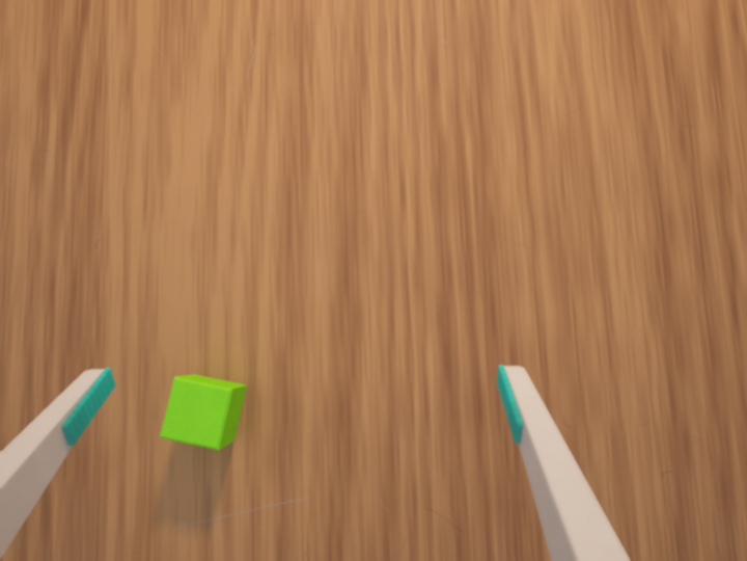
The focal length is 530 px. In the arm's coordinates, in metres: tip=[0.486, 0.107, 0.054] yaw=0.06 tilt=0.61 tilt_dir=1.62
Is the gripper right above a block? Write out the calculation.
Block: pixel (203, 411)
Where the gripper would land if lowered straight down: (326, 367)
Error right in the image ≈ -0.038 m
Error up in the image ≈ -0.013 m
Image right, in the arm's axes = (cos(yaw), sin(yaw)) = (cos(0.06), sin(0.06)) = (0.998, 0.060)
Image up, in the arm's axes = (-sin(yaw), cos(yaw)) = (-0.060, 0.998)
Move = error right × image right + error up × image up = -0.038 × (0.998, 0.060) + (-0.013) × (-0.060, 0.998) = (-0.037, -0.015) m
Goal = tip + move = (0.486, 0.107) + (-0.037, -0.015) = (0.449, 0.092) m
Distance to move = √((-0.037)² + (-0.015)²) = 0.040 m
Lined up (within 0.02 m)? 0.040 ≥ 0.02, so no
